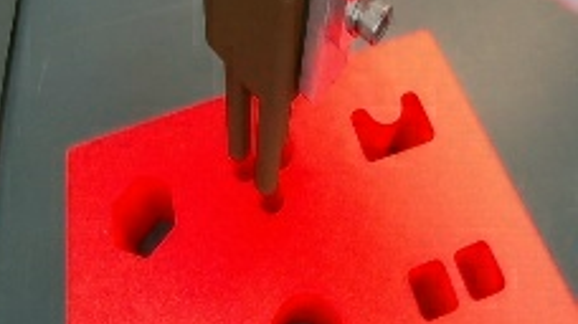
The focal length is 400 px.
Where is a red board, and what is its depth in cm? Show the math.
Pixel: (437, 299)
Edges: (69, 231), (536, 231)
Size in the image = 536 - 69 = 467 px
Real size: about 23.6 cm
Depth = focal length * real size / size in the image = 400 * 23.6 / 467 = 20.2 cm
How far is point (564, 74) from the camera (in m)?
0.290
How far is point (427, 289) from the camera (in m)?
0.200
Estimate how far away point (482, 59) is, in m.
0.301
